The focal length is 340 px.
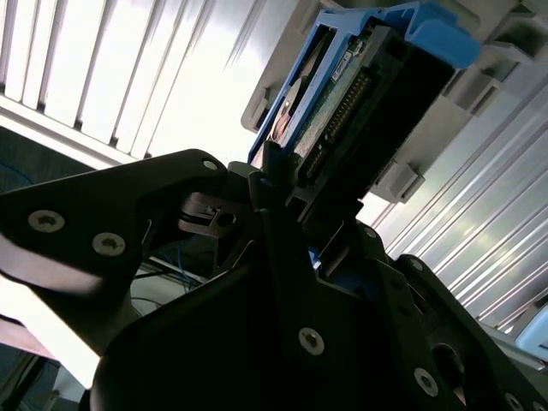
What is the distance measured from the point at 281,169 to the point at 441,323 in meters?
0.080

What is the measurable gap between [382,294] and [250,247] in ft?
0.124

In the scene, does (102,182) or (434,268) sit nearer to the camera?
(102,182)

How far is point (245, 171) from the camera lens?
0.423 feet

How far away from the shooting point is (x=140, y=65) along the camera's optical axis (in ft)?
1.090

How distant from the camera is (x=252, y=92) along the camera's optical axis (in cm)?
34.3

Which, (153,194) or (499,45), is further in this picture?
(499,45)

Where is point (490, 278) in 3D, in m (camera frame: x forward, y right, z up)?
(0.460, 0.298, -0.103)

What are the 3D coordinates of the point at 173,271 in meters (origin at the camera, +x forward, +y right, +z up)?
(1.273, -0.376, -0.254)

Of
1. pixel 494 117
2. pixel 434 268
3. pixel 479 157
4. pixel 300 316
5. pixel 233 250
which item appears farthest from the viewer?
pixel 434 268

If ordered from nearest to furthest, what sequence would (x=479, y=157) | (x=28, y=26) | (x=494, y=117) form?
(x=28, y=26) → (x=494, y=117) → (x=479, y=157)

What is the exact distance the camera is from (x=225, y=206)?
0.364 ft

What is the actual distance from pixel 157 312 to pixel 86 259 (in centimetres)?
1.8

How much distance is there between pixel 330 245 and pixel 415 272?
32mm

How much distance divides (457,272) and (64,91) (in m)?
0.523

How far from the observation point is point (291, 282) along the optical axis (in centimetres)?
7.9

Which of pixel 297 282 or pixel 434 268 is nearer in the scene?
pixel 297 282

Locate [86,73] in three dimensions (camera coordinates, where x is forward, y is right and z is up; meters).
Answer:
(0.337, -0.188, 0.131)

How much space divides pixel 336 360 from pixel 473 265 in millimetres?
461

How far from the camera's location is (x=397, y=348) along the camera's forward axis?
7.5cm

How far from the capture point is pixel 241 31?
315 mm

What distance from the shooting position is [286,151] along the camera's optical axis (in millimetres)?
155

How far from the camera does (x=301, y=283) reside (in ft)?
0.264
